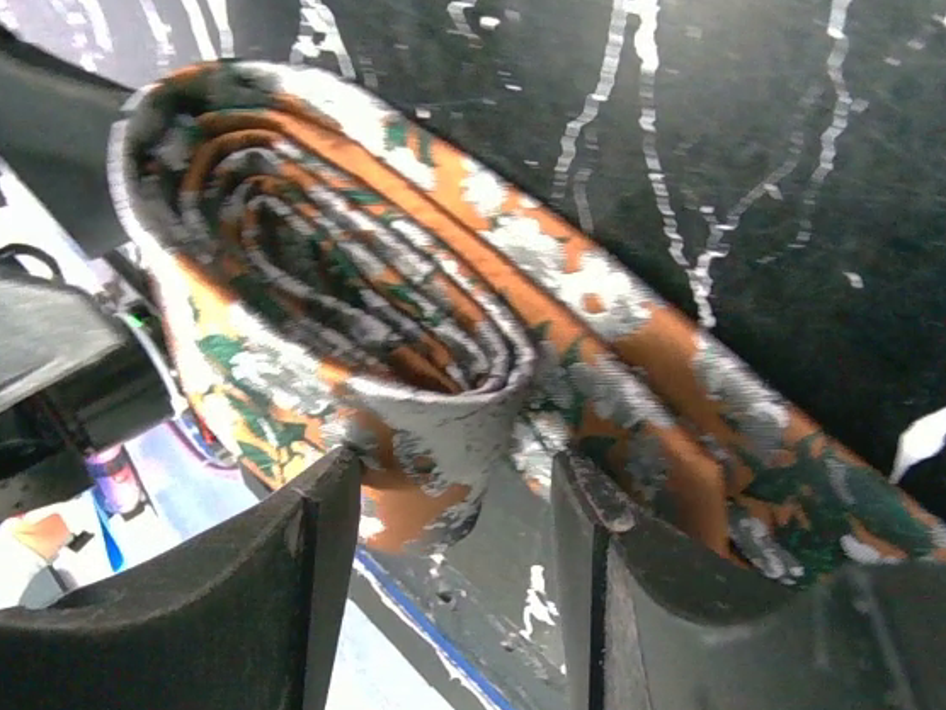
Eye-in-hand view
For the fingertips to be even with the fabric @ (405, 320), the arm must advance 1.2 inches.
